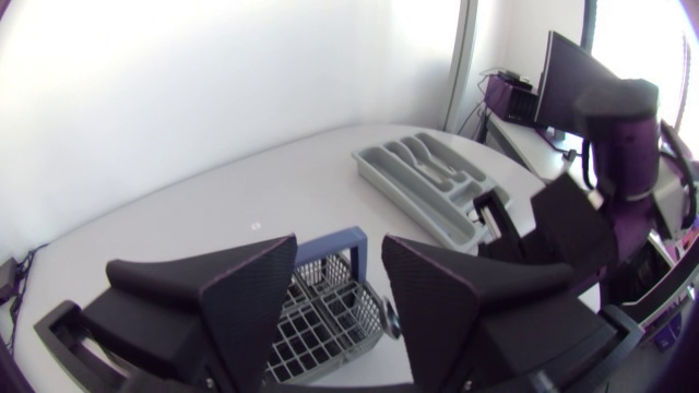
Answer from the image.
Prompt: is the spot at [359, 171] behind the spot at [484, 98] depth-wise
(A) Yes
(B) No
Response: (B) No

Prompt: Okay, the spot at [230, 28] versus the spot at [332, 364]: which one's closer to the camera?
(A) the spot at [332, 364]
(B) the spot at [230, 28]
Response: (A) the spot at [332, 364]

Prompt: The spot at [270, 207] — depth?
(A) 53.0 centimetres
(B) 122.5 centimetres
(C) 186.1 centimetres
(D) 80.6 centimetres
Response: (A) 53.0 centimetres

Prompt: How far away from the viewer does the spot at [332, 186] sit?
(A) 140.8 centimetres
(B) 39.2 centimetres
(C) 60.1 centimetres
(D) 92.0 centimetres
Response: (C) 60.1 centimetres

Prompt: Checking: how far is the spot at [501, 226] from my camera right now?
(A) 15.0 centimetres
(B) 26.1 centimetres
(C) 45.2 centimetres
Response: (A) 15.0 centimetres

